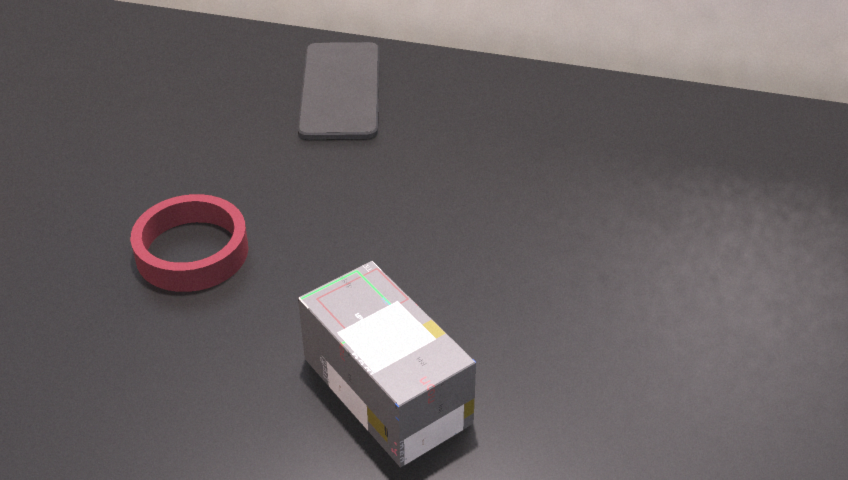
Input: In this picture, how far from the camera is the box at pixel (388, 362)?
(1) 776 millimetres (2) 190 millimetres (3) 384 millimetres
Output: 1
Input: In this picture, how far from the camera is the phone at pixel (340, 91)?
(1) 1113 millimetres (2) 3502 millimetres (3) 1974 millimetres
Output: 1
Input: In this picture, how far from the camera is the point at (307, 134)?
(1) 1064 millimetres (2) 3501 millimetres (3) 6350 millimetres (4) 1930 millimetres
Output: 1
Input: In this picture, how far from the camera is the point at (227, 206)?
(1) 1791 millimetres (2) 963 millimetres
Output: 2
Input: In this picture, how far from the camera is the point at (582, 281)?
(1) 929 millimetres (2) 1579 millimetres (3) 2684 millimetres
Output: 1
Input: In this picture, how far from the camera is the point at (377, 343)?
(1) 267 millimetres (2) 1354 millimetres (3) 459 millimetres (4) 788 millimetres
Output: 4
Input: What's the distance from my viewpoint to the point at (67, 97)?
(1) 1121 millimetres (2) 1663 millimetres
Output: 1
